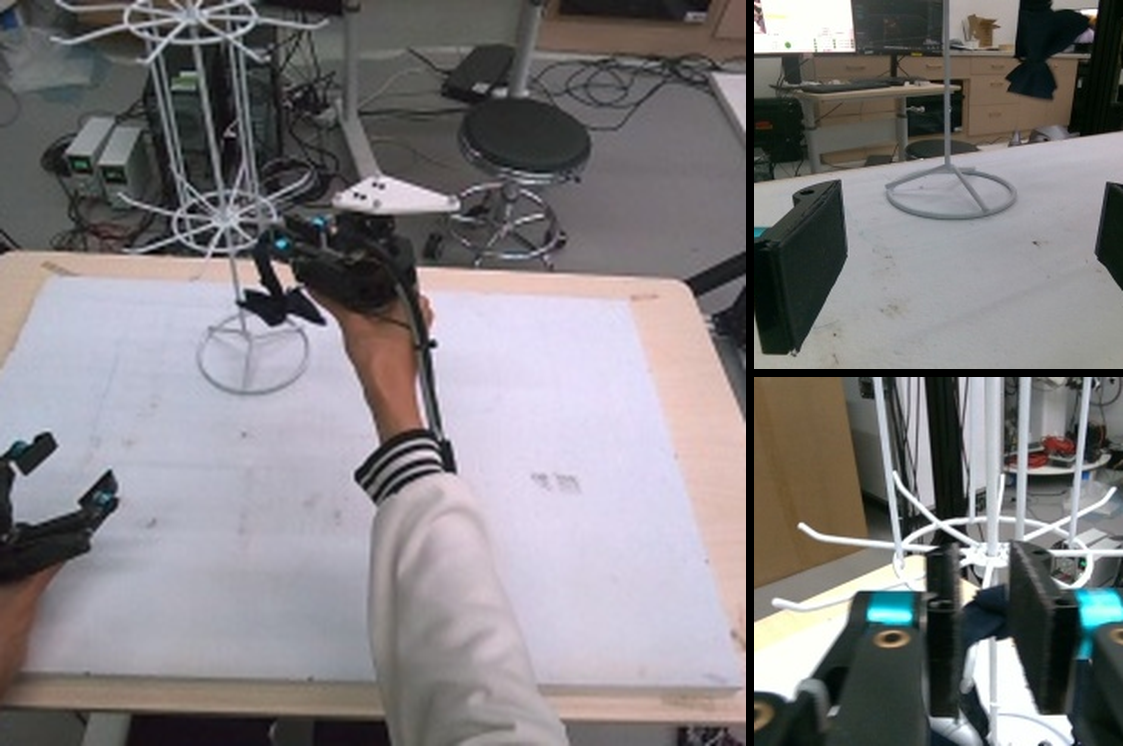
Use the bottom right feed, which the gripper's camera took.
<question>distance from the surface at column 814, row 545 to the surface at column 936, row 404?</question>
<answer>Around 127 cm, point to point.</answer>
<question>Can you tell how far the surface at column 936, row 404 is from the camera?</question>
<answer>Around 90 cm.</answer>
<question>How far does the camera sit from the surface at column 810, row 505?</question>
<answer>It's roughly 188 cm from the lens.</answer>
<question>How far away does the surface at column 814, row 527 sit from the point where this was shot?</question>
<answer>I'd say 193 cm.</answer>
<question>Who's closer to the camera, the surface at column 781, row 498 or the surface at column 776, row 646?</question>
<answer>I'd say the surface at column 776, row 646.</answer>
